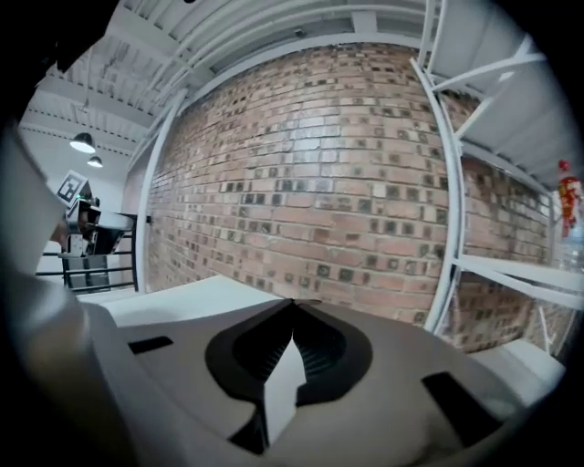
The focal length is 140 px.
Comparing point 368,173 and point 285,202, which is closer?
point 368,173

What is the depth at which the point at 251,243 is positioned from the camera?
23.53 inches

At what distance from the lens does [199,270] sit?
2.433ft

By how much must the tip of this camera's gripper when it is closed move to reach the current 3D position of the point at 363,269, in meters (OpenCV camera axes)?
(0.251, 0.078, 0.325)

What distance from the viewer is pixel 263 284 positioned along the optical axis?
22.41 inches

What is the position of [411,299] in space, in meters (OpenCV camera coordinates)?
(0.416, 0.240, 0.363)

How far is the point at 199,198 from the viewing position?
30.28 inches

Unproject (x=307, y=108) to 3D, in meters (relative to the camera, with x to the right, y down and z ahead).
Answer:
(0.075, -0.589, 0.523)

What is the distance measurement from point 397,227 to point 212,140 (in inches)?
46.03

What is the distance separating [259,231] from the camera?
584 mm

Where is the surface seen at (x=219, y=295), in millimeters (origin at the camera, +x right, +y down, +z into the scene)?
(-282, 247, 467)

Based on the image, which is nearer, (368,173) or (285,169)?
(368,173)

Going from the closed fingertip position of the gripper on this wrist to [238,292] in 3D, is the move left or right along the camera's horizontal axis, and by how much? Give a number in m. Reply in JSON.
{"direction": "left", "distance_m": 0.216}

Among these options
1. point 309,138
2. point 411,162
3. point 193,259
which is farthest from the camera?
point 193,259

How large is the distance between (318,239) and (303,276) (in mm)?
155

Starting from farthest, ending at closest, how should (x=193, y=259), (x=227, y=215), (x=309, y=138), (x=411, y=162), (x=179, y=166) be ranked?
(x=179, y=166)
(x=193, y=259)
(x=227, y=215)
(x=309, y=138)
(x=411, y=162)

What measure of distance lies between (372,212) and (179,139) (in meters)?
1.834

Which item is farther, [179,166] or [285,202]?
[179,166]

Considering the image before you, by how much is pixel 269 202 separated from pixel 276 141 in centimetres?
29.7

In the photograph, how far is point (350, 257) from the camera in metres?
0.449

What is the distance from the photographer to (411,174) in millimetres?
374

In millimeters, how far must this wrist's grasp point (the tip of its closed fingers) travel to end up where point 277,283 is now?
469

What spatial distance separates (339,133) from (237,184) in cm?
52.5

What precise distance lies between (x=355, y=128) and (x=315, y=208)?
0.373 metres

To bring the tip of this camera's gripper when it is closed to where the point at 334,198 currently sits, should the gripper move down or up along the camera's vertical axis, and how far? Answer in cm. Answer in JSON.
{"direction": "up", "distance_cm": 17.2}

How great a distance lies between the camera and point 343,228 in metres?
0.461

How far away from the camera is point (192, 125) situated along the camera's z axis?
94.3 centimetres
